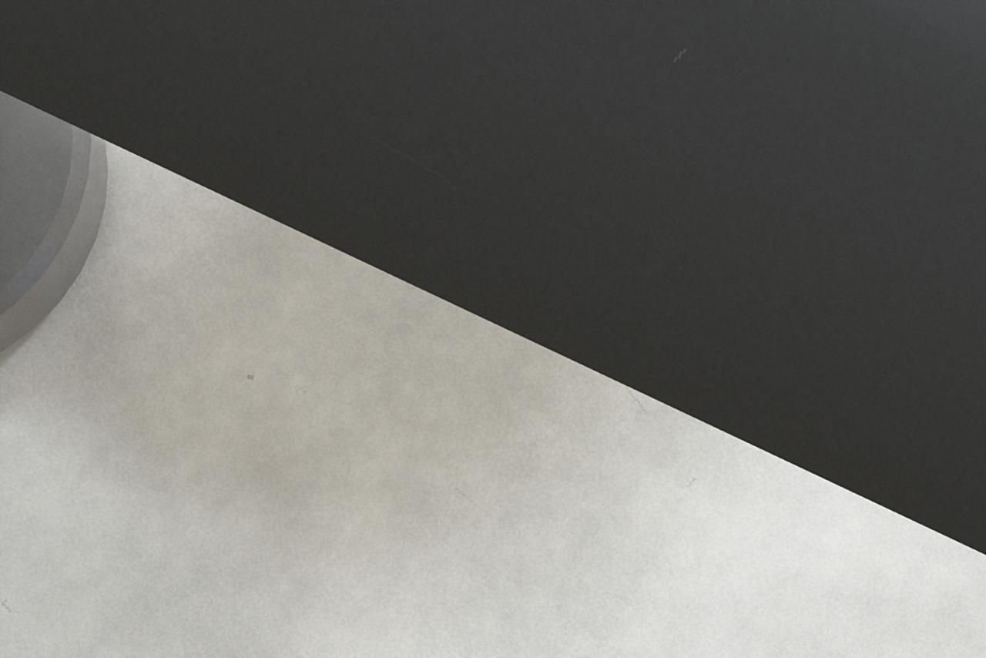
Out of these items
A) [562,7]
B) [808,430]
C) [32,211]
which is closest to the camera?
[562,7]

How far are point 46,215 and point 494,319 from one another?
1.141 ft

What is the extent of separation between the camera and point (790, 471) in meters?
0.602

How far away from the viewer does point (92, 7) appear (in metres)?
0.232

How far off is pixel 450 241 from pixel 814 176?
39 millimetres

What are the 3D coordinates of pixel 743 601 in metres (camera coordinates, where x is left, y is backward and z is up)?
(-0.065, -0.595, -0.071)

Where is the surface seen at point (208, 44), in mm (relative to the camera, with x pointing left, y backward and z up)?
(29, -231, 29)

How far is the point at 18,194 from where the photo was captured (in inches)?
22.88

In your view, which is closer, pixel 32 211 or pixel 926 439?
pixel 926 439

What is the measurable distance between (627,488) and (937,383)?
0.365 metres

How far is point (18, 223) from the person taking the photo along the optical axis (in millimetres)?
580

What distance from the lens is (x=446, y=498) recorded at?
1.969 ft

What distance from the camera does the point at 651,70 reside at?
0.750 feet

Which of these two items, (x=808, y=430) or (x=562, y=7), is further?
(x=808, y=430)

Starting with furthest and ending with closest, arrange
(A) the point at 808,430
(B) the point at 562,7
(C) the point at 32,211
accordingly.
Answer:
(C) the point at 32,211
(A) the point at 808,430
(B) the point at 562,7

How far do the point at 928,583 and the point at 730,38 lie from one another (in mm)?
389

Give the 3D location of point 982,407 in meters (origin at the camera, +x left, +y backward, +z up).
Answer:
(-0.051, -0.238, -0.008)

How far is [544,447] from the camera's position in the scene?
1.979ft

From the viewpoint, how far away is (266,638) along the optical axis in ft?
1.943

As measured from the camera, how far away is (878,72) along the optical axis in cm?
23.1

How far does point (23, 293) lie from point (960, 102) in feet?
1.264

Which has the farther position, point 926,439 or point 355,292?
point 355,292
